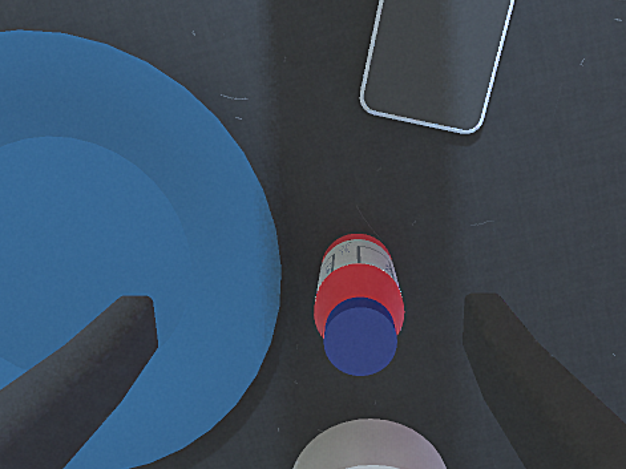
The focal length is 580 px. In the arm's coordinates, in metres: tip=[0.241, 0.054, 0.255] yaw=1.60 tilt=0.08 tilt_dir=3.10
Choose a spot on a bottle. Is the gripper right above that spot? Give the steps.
Bottle: pixel (359, 304)
Where the gripper would land: (334, 186)
Error right in the picture ≈ 0.012 m
Error up in the picture ≈ -0.034 m
Picture right, in the arm's axes = (cos(yaw), sin(yaw)) = (cos(1.60), sin(1.60)) = (-0.029, 1.000)
Picture up, in the arm's axes = (-sin(yaw), cos(yaw)) = (-1.000, -0.029)
Move = error right · picture right + error up · picture up = 0.012 · (-0.029, 1.000) + (-0.034) · (-1.000, -0.029) = (0.034, 0.013) m
Goal = tip + move = (0.241, 0.054) + (0.034, 0.013) = (0.275, 0.067) m
Length of the move = √(0.034² + 0.013²) = 0.036 m
Lined up (within 0.02 m)? 0.036 ≥ 0.02, so no
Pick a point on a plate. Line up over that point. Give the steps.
Plate: pixel (57, 229)
Where the gripper would land: (334, 186)
Error right in the picture ≈ -0.161 m
Error up in the picture ≈ -0.022 m
Picture right, in the arm's axes = (cos(yaw), sin(yaw)) = (cos(1.60), sin(1.60)) = (-0.029, 1.000)
Picture up, in the arm's axes = (-sin(yaw), cos(yaw)) = (-1.000, -0.029)
Move = error right · picture right + error up · picture up = -0.161 · (-0.029, 1.000) + (-0.022) · (-1.000, -0.029) = (0.027, -0.160) m
Goal = tip + move = (0.241, 0.054) + (0.027, -0.160) = (0.268, -0.106) m
Length of the move = √(0.027² + (-0.160)²) = 0.162 m
Already lined up (within 0.02 m)? 0.162 ≥ 0.02, so no
